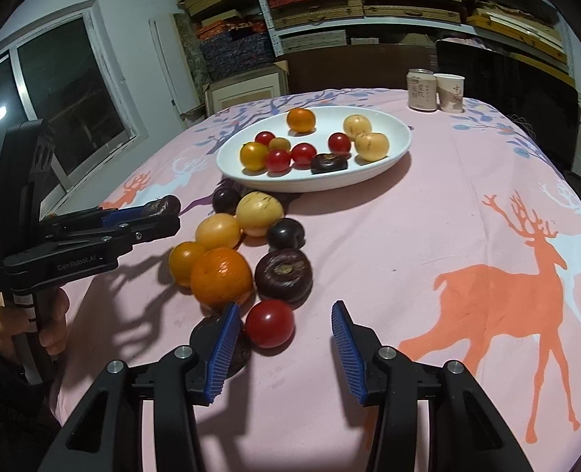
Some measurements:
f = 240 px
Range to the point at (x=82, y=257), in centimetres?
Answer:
9.6
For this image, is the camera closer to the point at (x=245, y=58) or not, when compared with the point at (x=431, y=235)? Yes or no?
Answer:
no
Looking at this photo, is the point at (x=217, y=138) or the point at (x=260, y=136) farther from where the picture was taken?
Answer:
point at (x=217, y=138)
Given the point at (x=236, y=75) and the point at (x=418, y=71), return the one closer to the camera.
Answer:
point at (x=418, y=71)
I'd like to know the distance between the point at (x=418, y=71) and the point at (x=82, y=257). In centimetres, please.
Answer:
58.2
